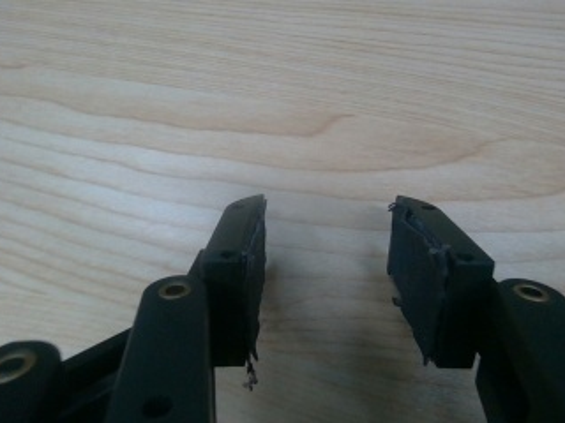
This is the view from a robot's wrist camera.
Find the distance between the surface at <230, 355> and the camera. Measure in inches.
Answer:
The depth is 3.0 in.
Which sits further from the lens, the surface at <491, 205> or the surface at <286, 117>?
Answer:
The surface at <286, 117> is deeper.
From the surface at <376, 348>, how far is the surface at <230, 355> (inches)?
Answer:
Straight line: 1.7 in.
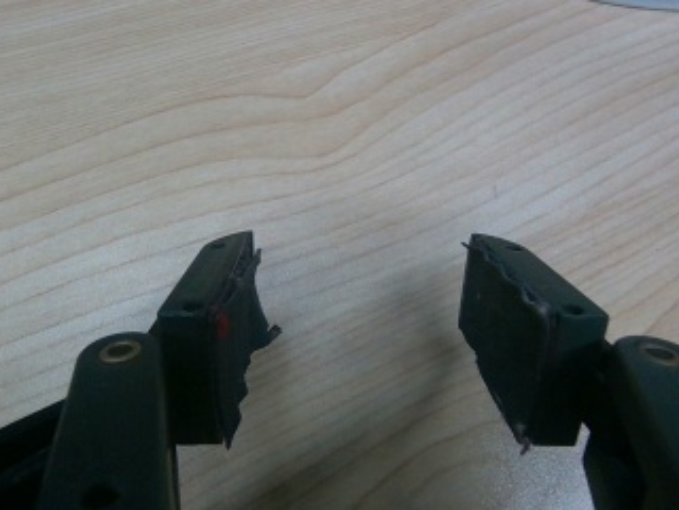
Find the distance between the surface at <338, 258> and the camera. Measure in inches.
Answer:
The depth is 4.9 in.
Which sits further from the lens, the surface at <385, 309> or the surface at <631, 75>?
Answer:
The surface at <631, 75> is deeper.
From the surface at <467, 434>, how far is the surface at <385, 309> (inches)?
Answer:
Straight line: 1.3 in.
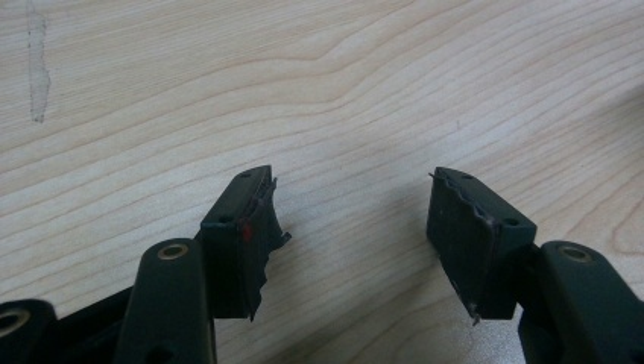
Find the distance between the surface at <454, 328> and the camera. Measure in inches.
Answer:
The depth is 3.8 in.
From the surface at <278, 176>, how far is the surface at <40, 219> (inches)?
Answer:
Straight line: 3.5 in.
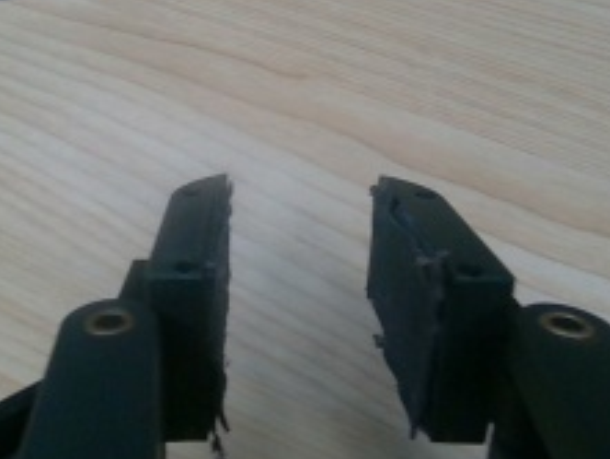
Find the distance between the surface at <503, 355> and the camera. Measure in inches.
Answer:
The depth is 3.0 in.
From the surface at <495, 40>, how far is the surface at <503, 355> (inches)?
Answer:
Straight line: 5.8 in.
